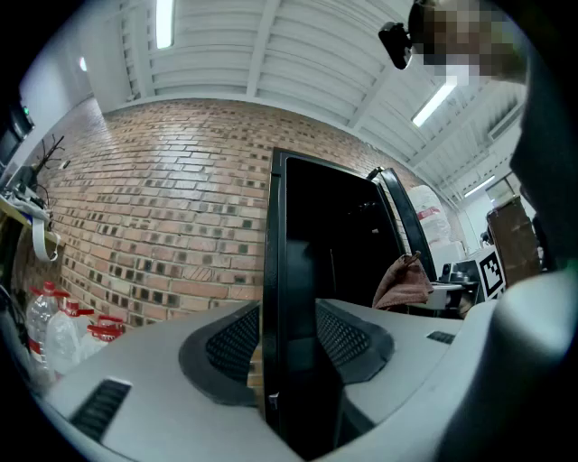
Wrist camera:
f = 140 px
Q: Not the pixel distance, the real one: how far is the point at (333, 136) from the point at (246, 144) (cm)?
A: 95.9
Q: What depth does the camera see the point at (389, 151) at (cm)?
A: 190.2
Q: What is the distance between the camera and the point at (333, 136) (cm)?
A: 123.3
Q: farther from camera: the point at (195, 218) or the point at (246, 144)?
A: point at (246, 144)
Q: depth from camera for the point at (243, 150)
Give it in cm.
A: 76.5
